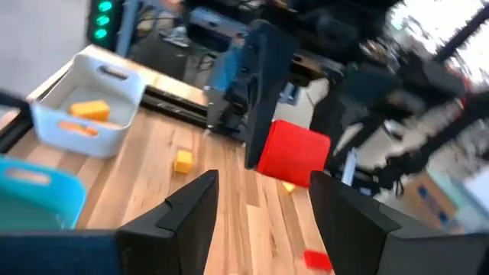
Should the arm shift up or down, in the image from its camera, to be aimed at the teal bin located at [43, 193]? Down.
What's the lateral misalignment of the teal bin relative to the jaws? Left by 27.1 centimetres.
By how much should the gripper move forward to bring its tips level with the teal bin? 17.4 centimetres.
